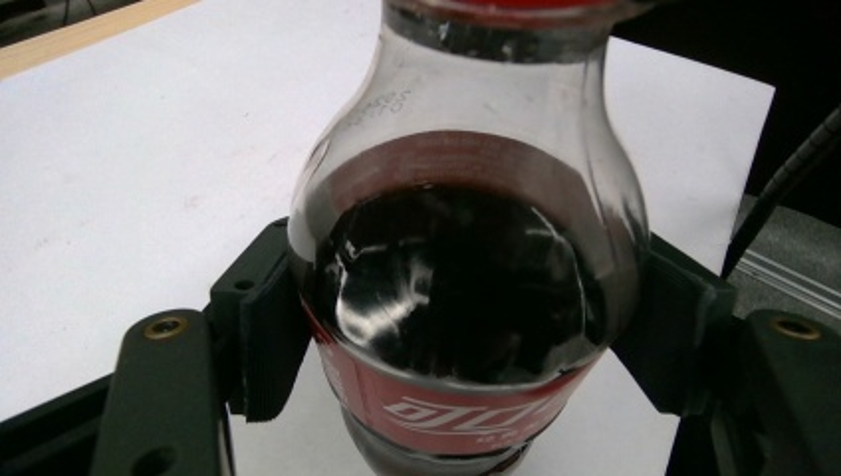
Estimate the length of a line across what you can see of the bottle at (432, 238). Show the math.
Actual span ~ 6.7 cm
Edge pixels: (290, 238), (645, 238)
Span in pixels = 645 - 290 = 355 px
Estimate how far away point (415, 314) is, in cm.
6.9
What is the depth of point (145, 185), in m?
0.265
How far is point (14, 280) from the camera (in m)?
0.219
